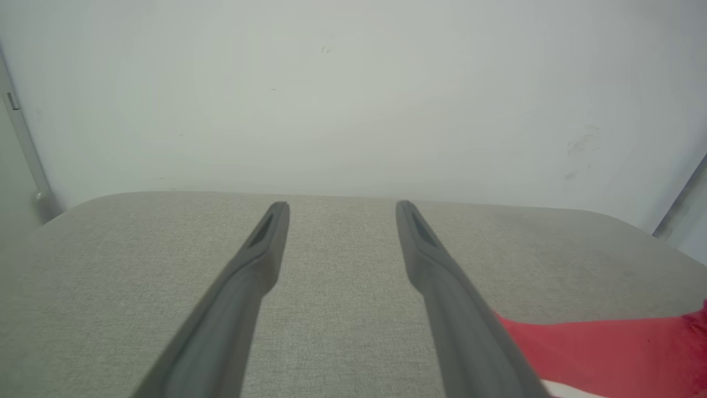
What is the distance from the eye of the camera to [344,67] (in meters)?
0.595

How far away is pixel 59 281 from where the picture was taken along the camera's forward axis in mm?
260

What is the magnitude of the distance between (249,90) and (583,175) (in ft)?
3.202

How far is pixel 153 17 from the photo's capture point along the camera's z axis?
50.9 centimetres

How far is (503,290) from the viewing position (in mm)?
317

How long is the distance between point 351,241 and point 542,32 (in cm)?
66.8

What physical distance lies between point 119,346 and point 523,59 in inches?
33.66

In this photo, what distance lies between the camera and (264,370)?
210mm

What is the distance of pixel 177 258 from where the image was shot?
30.5 cm

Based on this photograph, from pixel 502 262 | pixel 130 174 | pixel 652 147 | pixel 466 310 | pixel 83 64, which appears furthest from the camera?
pixel 652 147

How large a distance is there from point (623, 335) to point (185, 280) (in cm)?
46.5

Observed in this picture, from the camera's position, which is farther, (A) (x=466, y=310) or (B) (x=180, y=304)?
(B) (x=180, y=304)

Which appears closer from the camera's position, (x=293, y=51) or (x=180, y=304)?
(x=180, y=304)

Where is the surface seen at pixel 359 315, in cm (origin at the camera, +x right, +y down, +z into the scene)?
(0.6, 12.3, 26.5)

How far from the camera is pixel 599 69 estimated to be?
67.4cm

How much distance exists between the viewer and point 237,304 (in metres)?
0.067

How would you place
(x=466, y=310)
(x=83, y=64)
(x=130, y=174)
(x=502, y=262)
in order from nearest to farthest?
1. (x=466, y=310)
2. (x=502, y=262)
3. (x=83, y=64)
4. (x=130, y=174)

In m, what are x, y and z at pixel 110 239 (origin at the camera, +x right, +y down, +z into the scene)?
(-0.306, 0.063, 0.329)

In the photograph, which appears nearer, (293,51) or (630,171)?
(293,51)

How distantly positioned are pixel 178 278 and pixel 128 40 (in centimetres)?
52.9

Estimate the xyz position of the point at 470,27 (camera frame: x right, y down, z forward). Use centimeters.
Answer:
(25.8, -35.9, 59.3)

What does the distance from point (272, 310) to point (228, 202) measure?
0.250m

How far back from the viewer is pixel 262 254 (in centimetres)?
8.1
